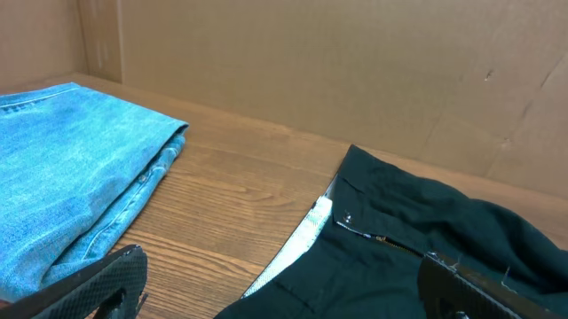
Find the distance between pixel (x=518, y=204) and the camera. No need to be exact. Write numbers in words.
Fifty-four centimetres.
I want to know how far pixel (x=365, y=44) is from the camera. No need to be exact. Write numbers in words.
Fifty-three centimetres.
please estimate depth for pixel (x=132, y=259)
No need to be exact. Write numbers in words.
Nine centimetres.
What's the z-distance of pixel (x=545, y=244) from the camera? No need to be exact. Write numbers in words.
Thirty-three centimetres.
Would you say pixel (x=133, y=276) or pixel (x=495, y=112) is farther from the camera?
Pixel (x=495, y=112).
